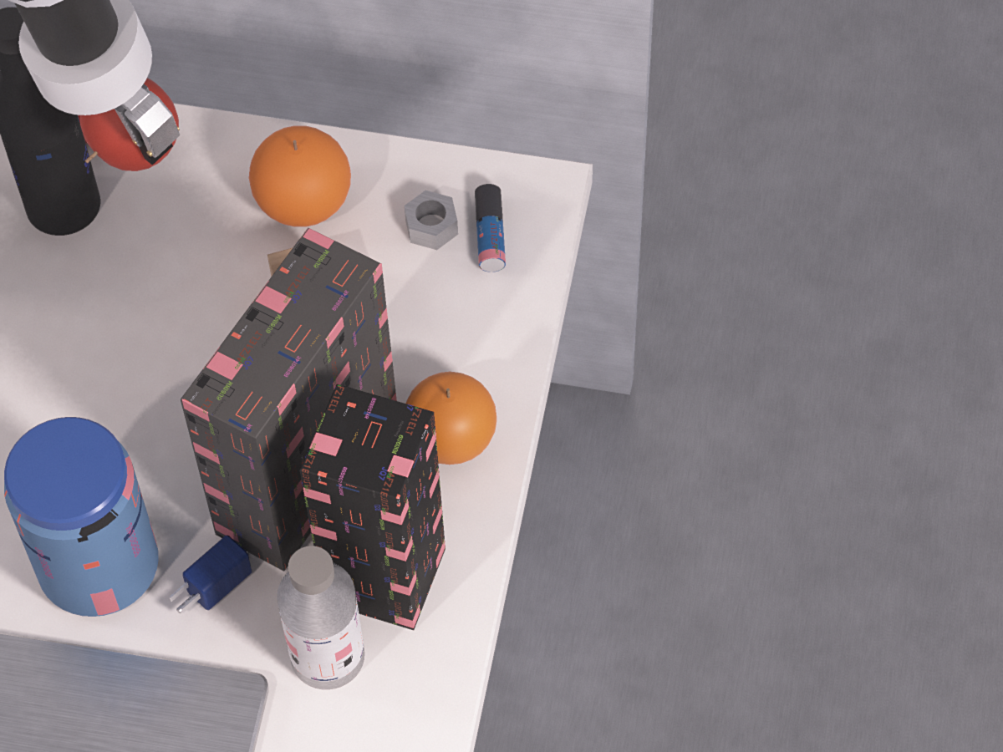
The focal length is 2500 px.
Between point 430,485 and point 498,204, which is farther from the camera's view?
point 498,204

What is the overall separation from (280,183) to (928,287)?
3.871ft

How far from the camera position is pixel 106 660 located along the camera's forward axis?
178.5cm

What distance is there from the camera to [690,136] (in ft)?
9.891

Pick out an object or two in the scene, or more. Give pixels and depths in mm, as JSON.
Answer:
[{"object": "battery", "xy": [490, 228], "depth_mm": 1954}, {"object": "box", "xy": [285, 390], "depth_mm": 1673}]

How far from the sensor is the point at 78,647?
1790 millimetres

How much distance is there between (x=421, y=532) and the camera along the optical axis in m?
1.732

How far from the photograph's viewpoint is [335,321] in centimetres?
170.0

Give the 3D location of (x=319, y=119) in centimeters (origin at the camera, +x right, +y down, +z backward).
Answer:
(-18.0, -25.4, -248.4)

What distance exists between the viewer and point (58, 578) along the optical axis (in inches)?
69.29

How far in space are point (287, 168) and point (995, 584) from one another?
3.669 feet

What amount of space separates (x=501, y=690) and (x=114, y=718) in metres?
0.940

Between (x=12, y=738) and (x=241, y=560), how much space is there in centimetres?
20.2

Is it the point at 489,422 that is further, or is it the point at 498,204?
the point at 498,204

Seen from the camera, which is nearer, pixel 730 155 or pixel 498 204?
pixel 498 204

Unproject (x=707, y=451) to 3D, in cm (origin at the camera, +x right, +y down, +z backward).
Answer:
(23.0, 8.4, -279.7)

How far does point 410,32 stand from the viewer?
2.333 metres

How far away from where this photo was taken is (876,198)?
2.965 metres
